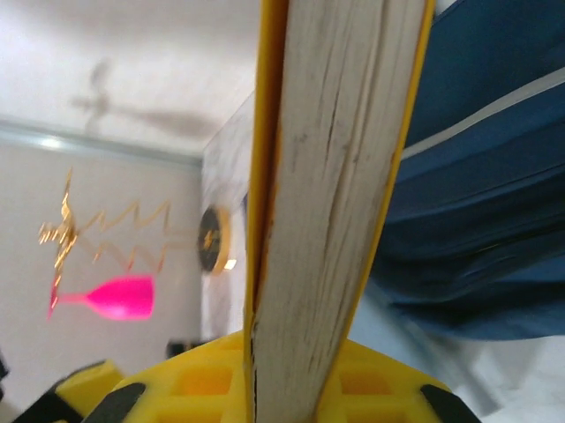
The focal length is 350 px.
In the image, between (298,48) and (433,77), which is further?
(433,77)

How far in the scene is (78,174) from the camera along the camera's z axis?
32.63 inches

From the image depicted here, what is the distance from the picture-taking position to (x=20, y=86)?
63.6 centimetres

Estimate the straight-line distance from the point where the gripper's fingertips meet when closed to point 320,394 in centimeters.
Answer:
3.4

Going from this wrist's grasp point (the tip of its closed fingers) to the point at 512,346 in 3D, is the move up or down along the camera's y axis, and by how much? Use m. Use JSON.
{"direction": "down", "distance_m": 0.064}

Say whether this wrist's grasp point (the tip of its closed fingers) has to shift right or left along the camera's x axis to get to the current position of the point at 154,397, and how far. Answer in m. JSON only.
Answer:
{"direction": "left", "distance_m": 0.023}

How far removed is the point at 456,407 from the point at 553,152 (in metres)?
0.198

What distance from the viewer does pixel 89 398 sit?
0.259 m

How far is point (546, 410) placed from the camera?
0.239 m

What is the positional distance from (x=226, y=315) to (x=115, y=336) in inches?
11.03

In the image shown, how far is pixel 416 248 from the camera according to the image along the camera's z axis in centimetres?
27.5

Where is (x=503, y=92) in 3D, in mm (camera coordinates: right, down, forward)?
(142, -78, 221)

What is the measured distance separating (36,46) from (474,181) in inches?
25.51

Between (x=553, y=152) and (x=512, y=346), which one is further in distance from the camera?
(x=512, y=346)

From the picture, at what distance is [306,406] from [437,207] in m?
0.225

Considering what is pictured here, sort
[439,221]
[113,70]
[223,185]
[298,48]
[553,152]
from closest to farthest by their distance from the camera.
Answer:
[298,48]
[553,152]
[439,221]
[113,70]
[223,185]

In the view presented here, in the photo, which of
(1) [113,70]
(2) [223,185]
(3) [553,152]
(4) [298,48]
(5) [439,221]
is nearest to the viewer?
(4) [298,48]

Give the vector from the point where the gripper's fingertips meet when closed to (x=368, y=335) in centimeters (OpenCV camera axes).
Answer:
(8.2, 8.0, 23.9)

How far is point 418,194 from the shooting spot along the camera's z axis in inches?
10.37

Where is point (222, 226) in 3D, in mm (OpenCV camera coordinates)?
(-125, 24, 730)

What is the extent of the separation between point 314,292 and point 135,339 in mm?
863

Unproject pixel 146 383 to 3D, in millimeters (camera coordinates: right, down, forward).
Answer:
(-25, 31, 64)

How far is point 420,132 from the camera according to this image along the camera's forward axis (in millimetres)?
272

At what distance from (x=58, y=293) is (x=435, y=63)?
0.817 metres

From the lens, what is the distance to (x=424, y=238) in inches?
10.56

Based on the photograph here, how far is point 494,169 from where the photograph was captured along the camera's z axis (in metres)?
0.223

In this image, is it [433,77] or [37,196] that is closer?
[433,77]
